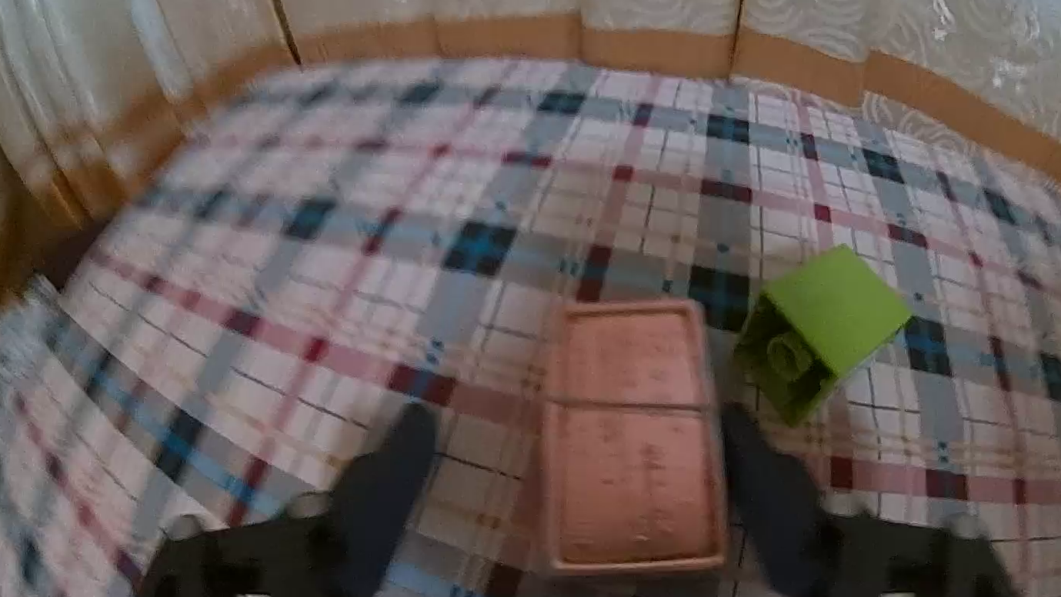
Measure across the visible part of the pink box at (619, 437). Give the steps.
Physical size ≈ 3.5 cm
Opposite edges: (541, 441), (717, 434)
Apparent size = √((717 - 541)² + (441 - 434)²) = 176 px
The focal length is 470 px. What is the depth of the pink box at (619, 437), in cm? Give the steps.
Depth = focal length · physical size / apparent size = 470 · 3.5 / 176 = 9.3 cm
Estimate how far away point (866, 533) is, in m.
0.060
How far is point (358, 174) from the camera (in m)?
0.198
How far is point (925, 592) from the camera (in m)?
0.051
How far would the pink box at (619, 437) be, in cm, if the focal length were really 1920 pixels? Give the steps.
Depth = focal length · physical size / apparent size = 1920 · 3.5 / 176 = 38.2 cm
